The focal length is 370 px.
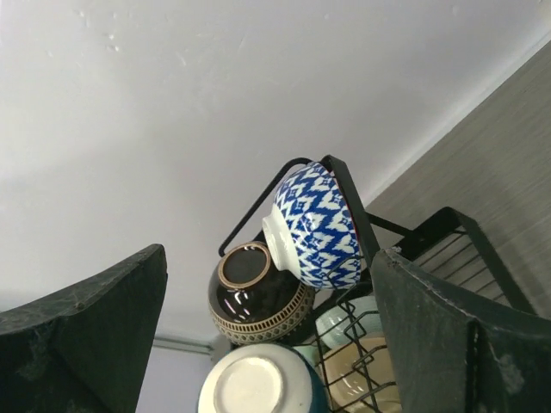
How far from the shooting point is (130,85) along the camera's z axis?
50.1cm

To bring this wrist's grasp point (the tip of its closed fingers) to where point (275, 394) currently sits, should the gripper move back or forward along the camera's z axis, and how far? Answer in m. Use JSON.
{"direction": "forward", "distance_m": 0.121}

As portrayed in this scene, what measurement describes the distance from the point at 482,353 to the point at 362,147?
558 mm

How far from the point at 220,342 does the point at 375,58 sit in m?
0.811

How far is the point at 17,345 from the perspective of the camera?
0.062m

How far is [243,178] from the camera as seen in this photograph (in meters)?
0.633

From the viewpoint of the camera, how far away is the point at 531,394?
5.9 centimetres

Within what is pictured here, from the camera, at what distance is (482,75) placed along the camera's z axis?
0.521 m

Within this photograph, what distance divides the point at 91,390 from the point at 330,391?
40.1cm

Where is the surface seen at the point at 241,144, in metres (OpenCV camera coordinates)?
(-0.053, -0.096, 0.583)

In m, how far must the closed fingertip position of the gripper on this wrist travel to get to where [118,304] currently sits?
0.062

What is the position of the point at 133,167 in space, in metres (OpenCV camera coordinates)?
(-0.228, -0.063, 0.597)

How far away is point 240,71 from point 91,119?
0.740ft

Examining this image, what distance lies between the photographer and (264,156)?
0.602 meters

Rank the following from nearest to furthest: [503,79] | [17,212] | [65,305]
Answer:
[65,305], [503,79], [17,212]

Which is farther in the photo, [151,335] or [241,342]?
[241,342]

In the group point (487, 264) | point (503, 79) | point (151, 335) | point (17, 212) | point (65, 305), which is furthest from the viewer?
point (17, 212)

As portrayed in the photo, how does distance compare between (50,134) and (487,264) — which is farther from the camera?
(50,134)

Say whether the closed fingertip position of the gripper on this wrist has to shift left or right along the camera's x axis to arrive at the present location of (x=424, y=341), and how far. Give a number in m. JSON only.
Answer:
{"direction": "right", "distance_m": 0.042}

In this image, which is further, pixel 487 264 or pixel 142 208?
pixel 142 208

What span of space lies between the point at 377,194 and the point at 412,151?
3.73 inches

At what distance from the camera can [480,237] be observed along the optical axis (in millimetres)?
405

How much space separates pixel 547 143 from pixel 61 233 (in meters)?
0.772

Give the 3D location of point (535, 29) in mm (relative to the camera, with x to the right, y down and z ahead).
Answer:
(337, -229, 479)

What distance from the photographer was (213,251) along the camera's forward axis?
2.524ft

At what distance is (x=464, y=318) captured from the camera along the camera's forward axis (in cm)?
7.8

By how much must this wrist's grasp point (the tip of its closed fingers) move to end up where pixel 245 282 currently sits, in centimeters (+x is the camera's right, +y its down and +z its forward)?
(-2.4, 4.9, 18.9)
